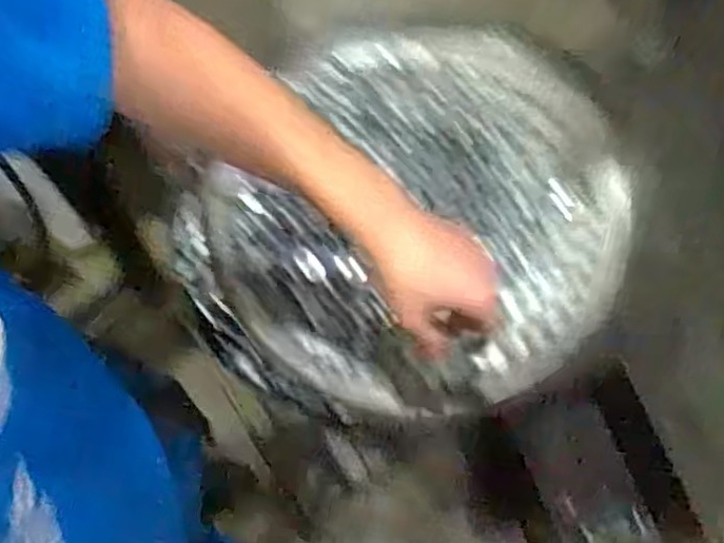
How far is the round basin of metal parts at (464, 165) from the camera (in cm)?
66.7
